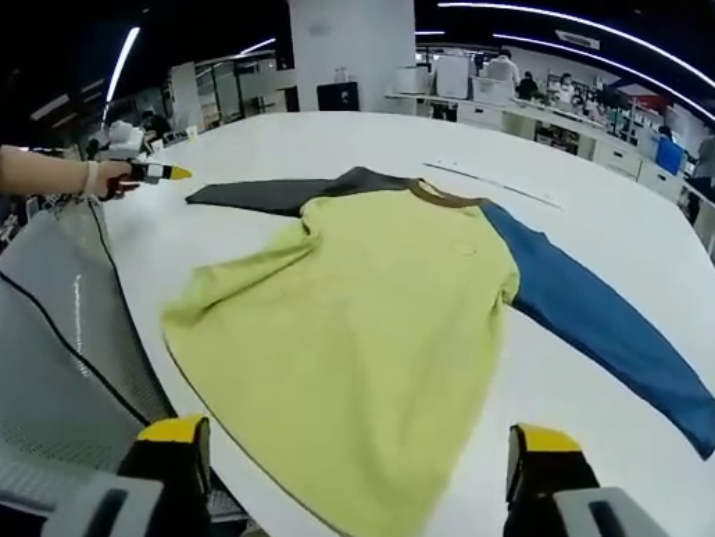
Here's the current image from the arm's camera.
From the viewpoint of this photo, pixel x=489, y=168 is 55 centimetres away.
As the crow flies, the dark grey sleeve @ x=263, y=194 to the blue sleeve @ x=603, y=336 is 53 centimetres.
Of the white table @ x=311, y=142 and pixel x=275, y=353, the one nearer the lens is pixel x=275, y=353.
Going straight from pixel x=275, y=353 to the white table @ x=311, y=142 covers 73 centimetres.
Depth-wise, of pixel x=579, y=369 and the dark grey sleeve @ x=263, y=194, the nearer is pixel x=579, y=369.
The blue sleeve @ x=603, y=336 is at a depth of 20 centimetres.
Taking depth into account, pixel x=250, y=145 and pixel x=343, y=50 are 229 centimetres apart.
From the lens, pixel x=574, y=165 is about 65 centimetres away.
